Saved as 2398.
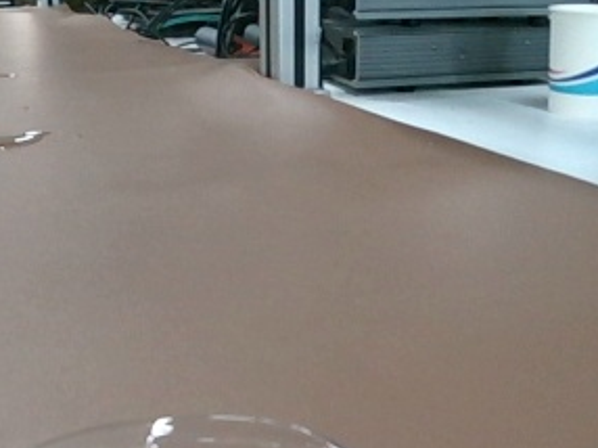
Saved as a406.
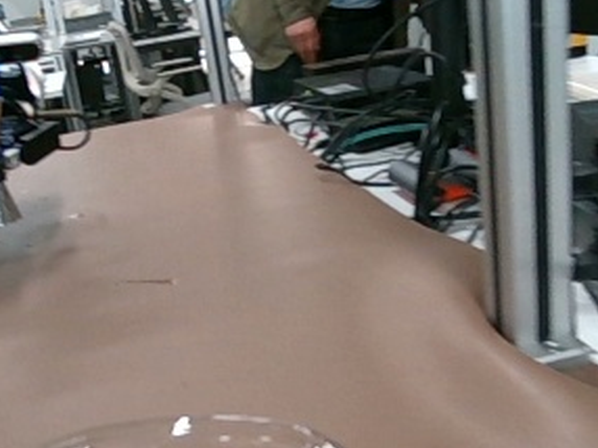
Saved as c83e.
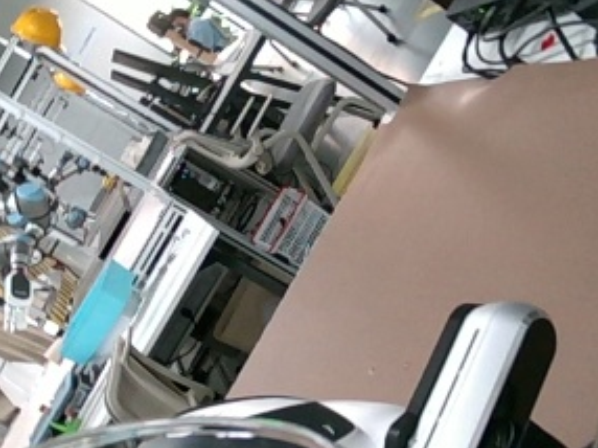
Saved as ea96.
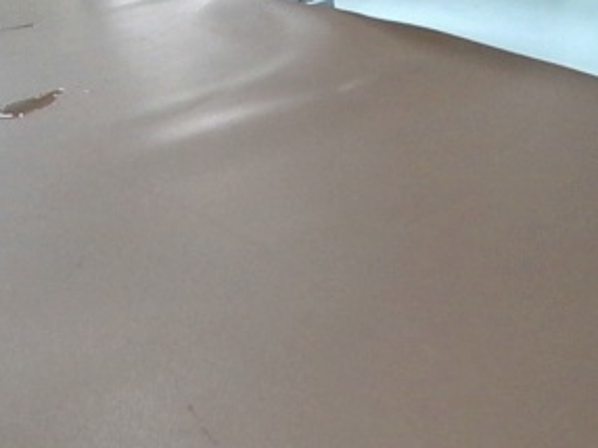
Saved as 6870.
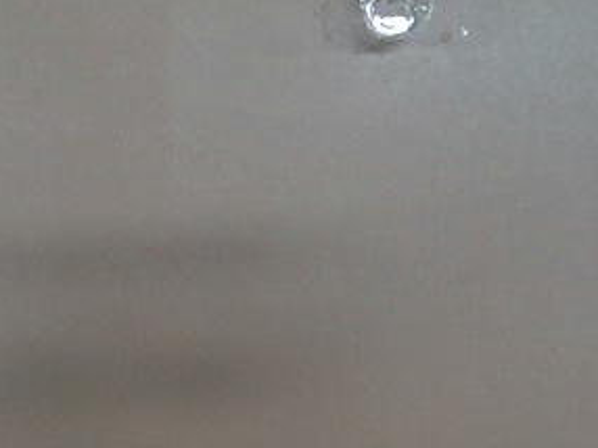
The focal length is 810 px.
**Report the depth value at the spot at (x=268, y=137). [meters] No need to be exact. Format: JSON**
{"answer_m": 0.62}

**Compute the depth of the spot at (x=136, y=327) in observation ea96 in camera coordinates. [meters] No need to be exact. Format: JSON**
{"answer_m": 0.30}

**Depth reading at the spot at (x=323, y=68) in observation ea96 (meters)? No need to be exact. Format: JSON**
{"answer_m": 0.54}

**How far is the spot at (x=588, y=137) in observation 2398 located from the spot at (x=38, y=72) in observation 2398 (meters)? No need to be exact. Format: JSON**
{"answer_m": 0.57}

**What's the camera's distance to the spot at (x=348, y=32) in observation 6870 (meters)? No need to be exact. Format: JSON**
{"answer_m": 0.61}

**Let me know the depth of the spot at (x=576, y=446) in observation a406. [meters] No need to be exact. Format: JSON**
{"answer_m": 0.40}

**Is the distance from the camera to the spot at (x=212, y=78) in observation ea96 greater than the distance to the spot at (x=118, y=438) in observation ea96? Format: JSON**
{"answer": true}

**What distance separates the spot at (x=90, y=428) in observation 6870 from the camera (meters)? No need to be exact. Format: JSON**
{"answer_m": 0.65}

